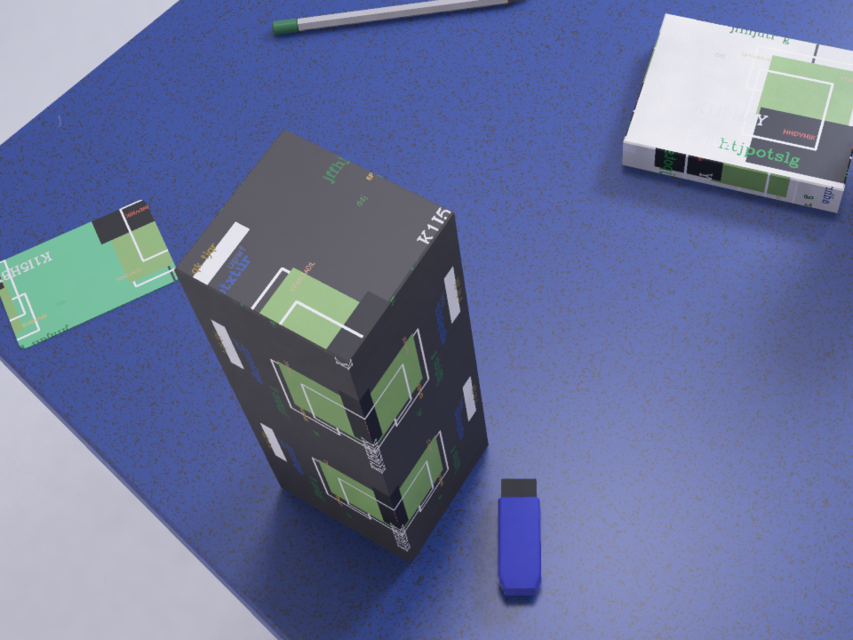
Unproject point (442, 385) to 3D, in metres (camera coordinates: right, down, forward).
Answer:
(0.006, 0.026, 0.593)

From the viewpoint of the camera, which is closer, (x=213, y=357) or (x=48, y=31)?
(x=213, y=357)

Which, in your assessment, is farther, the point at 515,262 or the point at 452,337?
the point at 515,262

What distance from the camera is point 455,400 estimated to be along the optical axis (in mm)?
618

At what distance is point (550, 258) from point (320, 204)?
9.45 inches

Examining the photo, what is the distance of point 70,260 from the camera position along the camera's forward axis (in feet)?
2.512

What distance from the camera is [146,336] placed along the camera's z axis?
0.742 meters

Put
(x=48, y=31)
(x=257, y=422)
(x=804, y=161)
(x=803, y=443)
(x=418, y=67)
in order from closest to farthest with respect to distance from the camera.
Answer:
(x=257, y=422) < (x=803, y=443) < (x=804, y=161) < (x=418, y=67) < (x=48, y=31)

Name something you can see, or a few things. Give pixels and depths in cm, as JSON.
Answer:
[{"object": "plug", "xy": [519, 537], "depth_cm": 66.0}]

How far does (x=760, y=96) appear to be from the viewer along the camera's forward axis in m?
0.747

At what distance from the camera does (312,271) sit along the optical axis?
50.9 cm

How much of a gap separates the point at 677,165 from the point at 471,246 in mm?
110

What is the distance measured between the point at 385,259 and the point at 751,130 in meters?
0.297

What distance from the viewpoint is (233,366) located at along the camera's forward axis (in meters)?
0.573

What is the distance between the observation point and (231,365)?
1.882 ft

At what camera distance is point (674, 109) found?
2.456 feet

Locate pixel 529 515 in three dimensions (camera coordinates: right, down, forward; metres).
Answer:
(0.045, 0.086, 0.664)

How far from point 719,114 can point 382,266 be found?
298 mm
